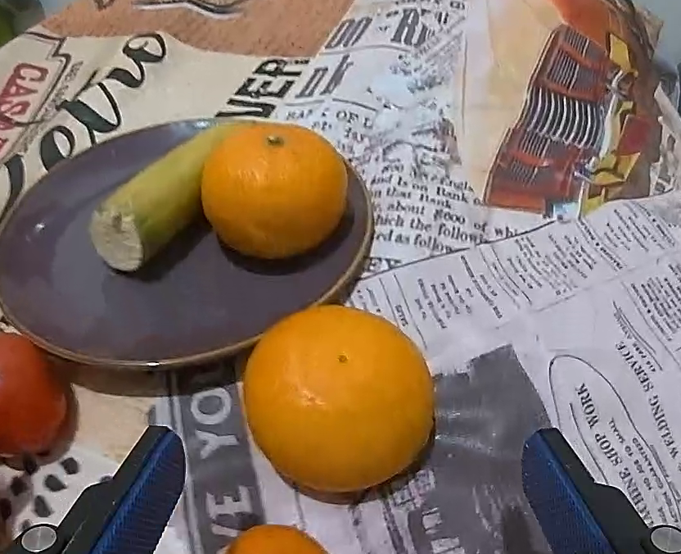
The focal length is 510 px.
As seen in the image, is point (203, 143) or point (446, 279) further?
point (203, 143)

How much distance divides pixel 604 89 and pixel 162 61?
36.1 cm

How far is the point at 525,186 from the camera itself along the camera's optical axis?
0.268 m

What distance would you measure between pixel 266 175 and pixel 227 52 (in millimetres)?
261

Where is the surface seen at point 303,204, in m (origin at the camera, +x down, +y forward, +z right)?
(-0.031, 0.213, -0.016)

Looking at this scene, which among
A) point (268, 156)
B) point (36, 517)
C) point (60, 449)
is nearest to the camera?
point (36, 517)

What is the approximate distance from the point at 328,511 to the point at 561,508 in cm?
9.7

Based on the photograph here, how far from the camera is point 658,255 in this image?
8.98 inches

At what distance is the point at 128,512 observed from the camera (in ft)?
0.261

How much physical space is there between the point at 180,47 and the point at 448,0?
0.802ft

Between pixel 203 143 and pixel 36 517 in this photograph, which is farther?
pixel 203 143

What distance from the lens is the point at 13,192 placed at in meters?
0.288

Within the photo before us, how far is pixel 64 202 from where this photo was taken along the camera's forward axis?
0.259m

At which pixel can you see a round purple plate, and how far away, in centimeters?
(168, 306), 21.6 centimeters

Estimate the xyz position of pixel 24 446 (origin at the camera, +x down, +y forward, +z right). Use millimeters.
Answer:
(63, 159, -122)

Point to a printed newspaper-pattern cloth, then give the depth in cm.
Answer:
(651, 338), 19.5 cm

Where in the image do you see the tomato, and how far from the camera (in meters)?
(16, 396), 0.157 meters

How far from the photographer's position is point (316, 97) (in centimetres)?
34.6

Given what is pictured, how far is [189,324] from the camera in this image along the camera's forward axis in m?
0.206

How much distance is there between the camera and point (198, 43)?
1.360 ft
